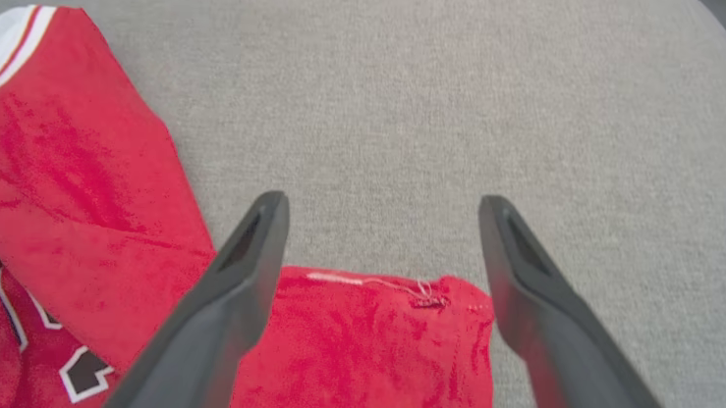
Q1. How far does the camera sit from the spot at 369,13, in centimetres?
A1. 34.8 centimetres or so.

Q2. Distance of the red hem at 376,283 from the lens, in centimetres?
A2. Its depth is about 22.6 centimetres.

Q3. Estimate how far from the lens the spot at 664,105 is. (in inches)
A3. The depth is 11.8 inches.

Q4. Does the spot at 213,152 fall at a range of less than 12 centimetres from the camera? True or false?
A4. False

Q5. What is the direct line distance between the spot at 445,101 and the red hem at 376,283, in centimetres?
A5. roughly 12.9 centimetres

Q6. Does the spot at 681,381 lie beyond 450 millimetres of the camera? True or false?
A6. False

